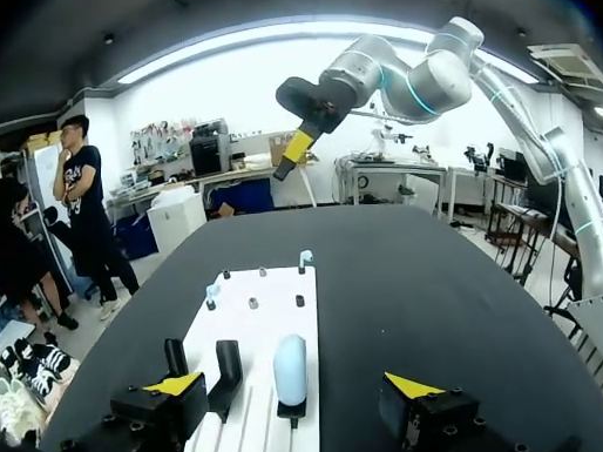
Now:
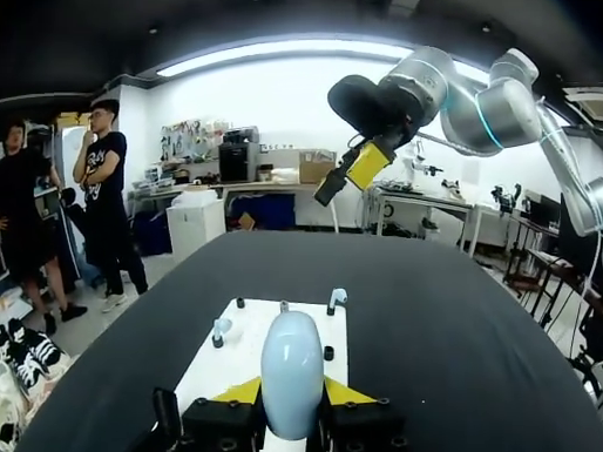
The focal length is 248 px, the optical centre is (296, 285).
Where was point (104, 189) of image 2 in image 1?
[85, 202]
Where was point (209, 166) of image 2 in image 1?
[182, 162]
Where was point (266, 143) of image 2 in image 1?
[235, 133]
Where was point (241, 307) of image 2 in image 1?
[227, 278]
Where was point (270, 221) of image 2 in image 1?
[249, 207]
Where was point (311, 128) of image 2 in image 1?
[276, 112]
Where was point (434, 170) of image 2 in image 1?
[404, 138]
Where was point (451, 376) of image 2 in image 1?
[408, 310]
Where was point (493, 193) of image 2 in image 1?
[466, 153]
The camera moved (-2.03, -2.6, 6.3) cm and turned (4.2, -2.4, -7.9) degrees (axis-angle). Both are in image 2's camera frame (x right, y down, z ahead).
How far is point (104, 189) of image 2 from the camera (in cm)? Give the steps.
Match in image 1: (85, 202)
Lens distortion: too large to triangulate
Estimated depth ≈ 117.9 cm
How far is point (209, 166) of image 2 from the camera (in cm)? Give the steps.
Match in image 1: (182, 162)
Lens distortion: too large to triangulate
Estimated depth ≈ 286.4 cm
